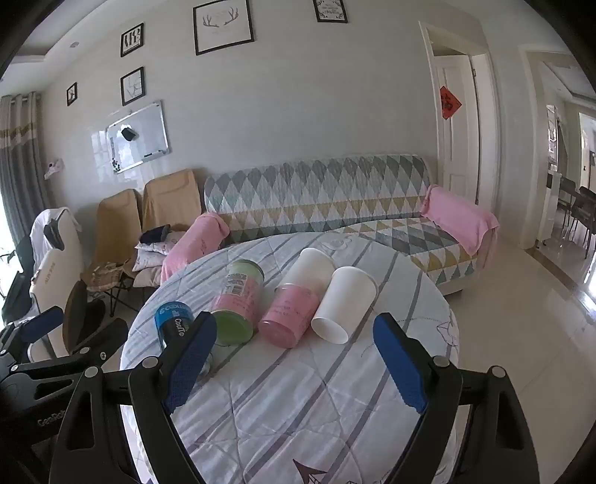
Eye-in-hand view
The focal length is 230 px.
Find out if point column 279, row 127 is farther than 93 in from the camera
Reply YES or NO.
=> NO.
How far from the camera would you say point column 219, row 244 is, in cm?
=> 132.3 cm.
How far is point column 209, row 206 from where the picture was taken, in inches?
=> 54.6 in.
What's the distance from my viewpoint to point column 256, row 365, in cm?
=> 26.2 cm.
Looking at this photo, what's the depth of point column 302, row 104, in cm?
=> 131.3 cm.
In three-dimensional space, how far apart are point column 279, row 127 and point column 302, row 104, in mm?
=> 232 mm.
